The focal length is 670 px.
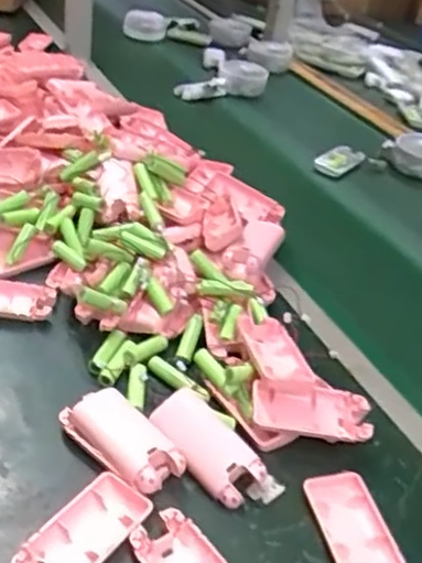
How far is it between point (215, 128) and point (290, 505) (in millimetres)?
792

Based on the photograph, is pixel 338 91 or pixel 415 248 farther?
pixel 338 91

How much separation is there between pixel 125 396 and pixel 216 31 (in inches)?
49.54

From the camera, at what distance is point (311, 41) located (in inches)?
61.14

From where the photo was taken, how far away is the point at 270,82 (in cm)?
137.4

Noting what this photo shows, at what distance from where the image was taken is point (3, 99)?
0.894 m

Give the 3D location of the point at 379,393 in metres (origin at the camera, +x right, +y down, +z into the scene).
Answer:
(0.152, 0.102, 0.611)

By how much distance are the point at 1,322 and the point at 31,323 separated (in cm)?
2.7

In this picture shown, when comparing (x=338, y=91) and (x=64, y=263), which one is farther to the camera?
(x=338, y=91)

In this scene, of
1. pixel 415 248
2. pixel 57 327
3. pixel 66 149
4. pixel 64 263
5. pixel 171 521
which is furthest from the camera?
pixel 415 248

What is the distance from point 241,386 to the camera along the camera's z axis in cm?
55.9

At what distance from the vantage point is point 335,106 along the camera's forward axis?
130.1 centimetres

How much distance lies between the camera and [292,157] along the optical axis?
1037 millimetres

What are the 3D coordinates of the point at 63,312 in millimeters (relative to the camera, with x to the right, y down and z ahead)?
(-141, 29, 633)

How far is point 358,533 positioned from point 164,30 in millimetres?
1293

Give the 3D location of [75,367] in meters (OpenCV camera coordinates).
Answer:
(-0.119, 0.076, 0.586)

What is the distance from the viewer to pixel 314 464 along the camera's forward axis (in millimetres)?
533

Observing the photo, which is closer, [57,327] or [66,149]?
[57,327]

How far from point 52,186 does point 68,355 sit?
0.245 m

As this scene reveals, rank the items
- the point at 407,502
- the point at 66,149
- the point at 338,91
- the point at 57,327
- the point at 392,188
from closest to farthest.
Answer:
1. the point at 407,502
2. the point at 57,327
3. the point at 66,149
4. the point at 392,188
5. the point at 338,91

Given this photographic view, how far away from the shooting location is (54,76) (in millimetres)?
944

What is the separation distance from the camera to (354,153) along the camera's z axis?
105.1 cm

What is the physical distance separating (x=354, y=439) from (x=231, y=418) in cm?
9.8
